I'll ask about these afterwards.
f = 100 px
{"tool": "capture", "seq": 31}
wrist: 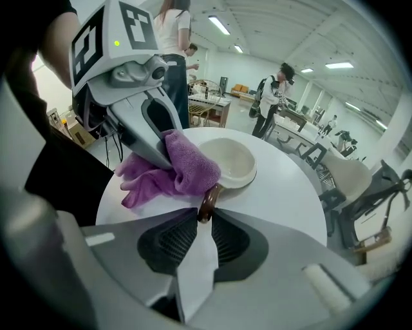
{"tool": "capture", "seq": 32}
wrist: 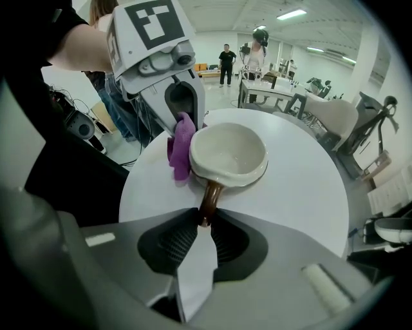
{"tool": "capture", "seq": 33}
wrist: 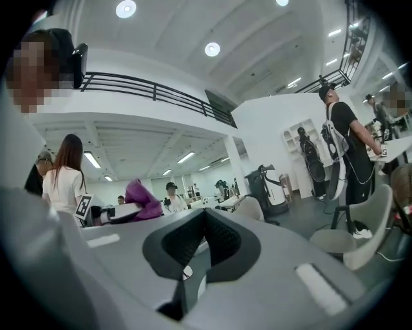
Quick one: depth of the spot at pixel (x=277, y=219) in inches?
57.7 inches.

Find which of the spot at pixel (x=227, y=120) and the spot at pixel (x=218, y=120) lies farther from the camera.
The spot at pixel (x=227, y=120).

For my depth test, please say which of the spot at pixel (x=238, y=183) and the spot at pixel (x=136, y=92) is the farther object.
The spot at pixel (x=238, y=183).

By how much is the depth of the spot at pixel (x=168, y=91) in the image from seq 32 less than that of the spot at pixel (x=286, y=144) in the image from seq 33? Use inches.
85.3 inches.

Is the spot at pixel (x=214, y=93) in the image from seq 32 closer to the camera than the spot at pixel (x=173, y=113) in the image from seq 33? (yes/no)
No.

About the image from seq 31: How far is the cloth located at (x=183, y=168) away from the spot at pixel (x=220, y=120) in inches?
64.6 inches.

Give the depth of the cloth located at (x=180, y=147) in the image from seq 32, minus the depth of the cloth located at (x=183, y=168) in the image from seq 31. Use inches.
1.2 inches.

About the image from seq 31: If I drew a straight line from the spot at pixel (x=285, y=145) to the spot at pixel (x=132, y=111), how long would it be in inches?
75.7 inches.

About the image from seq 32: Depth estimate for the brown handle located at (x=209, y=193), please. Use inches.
3.8 inches.

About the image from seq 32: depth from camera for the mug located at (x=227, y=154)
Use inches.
5.8 inches.

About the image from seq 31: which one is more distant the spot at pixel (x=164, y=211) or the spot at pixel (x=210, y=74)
The spot at pixel (x=210, y=74).

